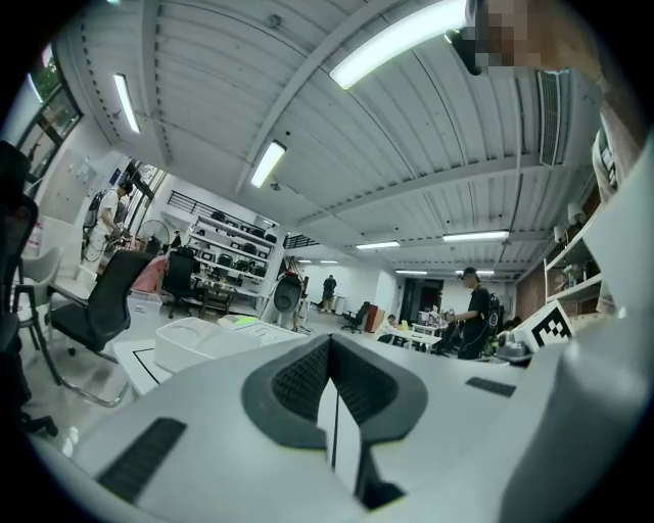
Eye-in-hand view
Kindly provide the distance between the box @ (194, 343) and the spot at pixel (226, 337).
0.11 metres
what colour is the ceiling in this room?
white or pale grey
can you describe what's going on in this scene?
it's a wide view of a busy workspace with office chairs, tables and shelves full of gear. a few people are standing around the room, and a dark-tipped gripper fills the bottom of the view.
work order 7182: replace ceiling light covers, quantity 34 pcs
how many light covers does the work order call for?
it calls for 34 pcs.
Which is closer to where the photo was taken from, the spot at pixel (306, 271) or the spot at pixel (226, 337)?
the spot at pixel (226, 337)
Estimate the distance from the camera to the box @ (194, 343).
0.27 metres
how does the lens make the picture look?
warped like a fisheye, with dark corners
